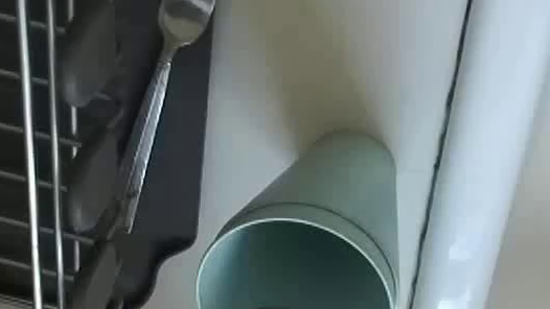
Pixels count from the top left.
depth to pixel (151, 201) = 48 centimeters
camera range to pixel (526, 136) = 42 centimeters
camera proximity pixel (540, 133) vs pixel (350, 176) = pixel (350, 176)
